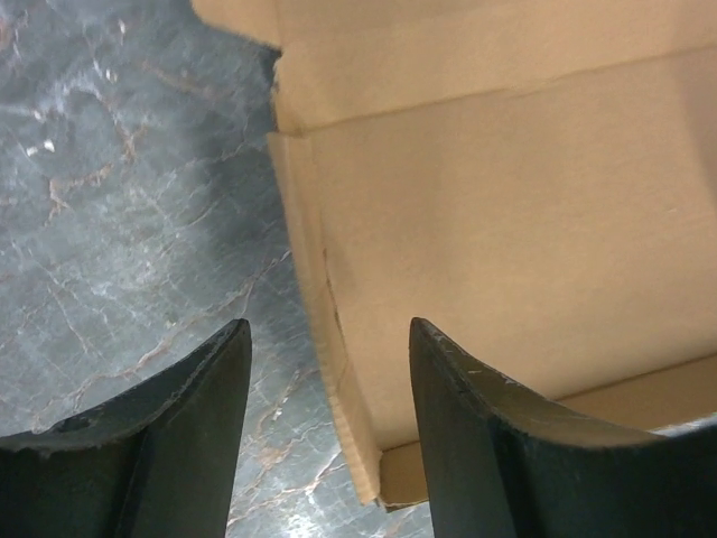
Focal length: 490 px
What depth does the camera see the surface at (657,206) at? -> 8.4 in
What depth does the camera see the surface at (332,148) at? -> 7.1 in
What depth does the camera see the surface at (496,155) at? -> 7.7 in
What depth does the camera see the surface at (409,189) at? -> 7.6 in
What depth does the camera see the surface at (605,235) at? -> 8.2 in
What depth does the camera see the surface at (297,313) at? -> 7.7 in
